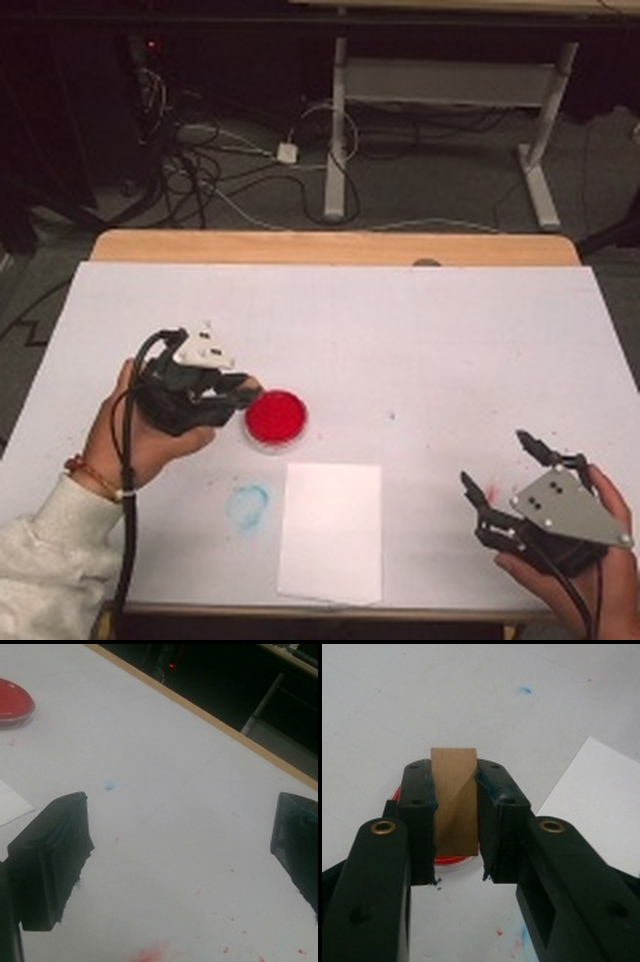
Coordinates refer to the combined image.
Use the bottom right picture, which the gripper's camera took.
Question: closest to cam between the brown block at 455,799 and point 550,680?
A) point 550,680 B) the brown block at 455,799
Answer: B

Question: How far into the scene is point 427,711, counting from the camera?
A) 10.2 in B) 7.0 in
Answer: A

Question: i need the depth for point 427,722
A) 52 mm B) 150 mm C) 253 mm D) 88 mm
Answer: C

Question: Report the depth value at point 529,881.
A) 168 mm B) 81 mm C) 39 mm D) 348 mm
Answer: B

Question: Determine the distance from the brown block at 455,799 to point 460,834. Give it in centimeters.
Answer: 1.2 cm

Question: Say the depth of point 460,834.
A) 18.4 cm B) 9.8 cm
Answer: B

